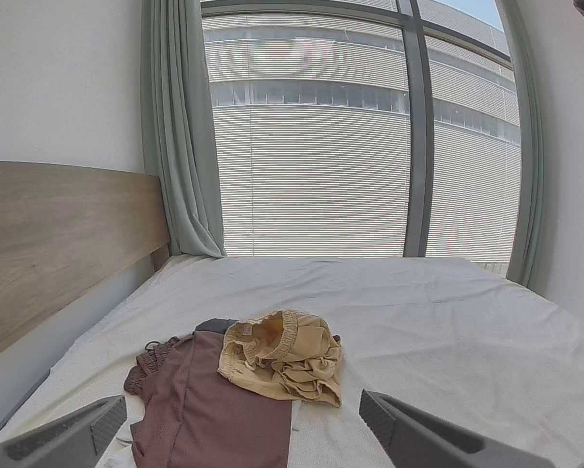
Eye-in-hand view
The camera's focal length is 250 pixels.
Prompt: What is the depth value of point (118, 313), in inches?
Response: 25.3 in

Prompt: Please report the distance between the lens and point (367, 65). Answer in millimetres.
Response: 1559 mm

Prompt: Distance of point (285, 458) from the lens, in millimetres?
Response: 280 mm

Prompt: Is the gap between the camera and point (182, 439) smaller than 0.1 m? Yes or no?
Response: No

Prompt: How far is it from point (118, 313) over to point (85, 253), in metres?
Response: 0.220 m

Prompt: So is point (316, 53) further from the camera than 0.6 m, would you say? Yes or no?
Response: Yes

